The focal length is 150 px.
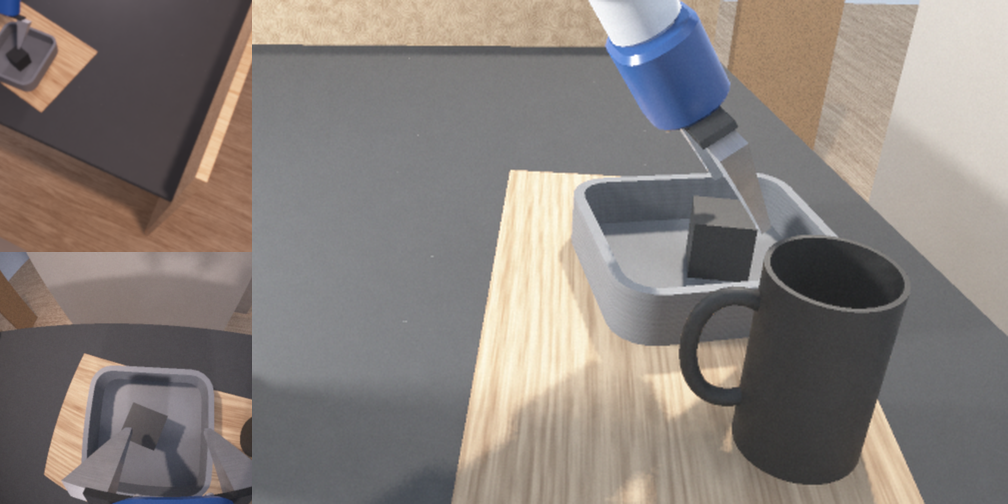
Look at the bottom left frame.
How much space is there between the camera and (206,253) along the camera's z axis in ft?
1.04

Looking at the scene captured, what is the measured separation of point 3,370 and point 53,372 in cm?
19.9

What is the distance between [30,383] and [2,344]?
9.11 inches

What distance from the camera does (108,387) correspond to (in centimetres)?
24.5

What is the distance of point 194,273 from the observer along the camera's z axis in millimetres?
410

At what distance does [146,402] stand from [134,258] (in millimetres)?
477

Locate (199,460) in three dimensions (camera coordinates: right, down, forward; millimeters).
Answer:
(96, 121, 180)

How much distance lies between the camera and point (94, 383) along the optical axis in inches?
8.31

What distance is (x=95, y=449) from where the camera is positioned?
0.694 ft

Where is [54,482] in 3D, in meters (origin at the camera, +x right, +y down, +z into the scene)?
(-0.141, 0.185, 0.218)

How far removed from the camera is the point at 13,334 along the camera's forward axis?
0.37m

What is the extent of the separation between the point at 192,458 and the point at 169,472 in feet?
0.13

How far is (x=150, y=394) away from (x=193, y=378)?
0.224ft

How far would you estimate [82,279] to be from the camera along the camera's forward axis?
537 mm

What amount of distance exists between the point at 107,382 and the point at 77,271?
0.53 meters

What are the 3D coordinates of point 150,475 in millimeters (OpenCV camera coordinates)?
(28, 140, 190)

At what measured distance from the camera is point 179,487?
0.568ft

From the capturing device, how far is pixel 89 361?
0.27m
